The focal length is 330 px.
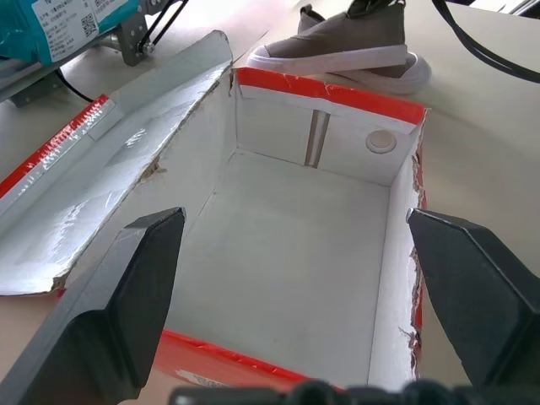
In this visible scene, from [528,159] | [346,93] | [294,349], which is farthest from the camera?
[528,159]

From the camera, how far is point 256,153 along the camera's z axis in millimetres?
305

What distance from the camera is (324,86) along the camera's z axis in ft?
0.804

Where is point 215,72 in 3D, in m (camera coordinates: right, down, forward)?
(-0.041, -0.098, 0.248)

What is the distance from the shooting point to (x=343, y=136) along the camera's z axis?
0.267 meters

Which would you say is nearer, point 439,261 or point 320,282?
point 439,261

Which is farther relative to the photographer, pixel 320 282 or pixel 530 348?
pixel 320 282

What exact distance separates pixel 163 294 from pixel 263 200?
194 mm

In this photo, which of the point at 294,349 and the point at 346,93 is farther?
the point at 346,93

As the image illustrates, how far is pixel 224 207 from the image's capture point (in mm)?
267

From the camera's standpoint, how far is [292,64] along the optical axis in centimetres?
34.5

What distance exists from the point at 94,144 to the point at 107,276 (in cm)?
28.7

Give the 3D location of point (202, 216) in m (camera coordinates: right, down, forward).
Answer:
(-0.052, 0.011, 0.260)

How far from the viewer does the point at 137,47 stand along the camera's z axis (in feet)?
1.280

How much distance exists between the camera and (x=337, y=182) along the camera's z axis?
29.0cm

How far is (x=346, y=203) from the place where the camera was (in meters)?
0.275

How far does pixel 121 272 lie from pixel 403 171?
0.758 feet

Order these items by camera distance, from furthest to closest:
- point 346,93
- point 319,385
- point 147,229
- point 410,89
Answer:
point 410,89
point 346,93
point 147,229
point 319,385

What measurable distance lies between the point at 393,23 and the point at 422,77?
0.251 feet

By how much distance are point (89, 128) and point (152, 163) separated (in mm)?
182

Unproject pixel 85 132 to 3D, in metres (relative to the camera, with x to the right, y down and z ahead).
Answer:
(-0.171, -0.066, 0.305)

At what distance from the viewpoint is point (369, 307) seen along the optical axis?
219mm

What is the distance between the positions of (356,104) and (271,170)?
0.300ft
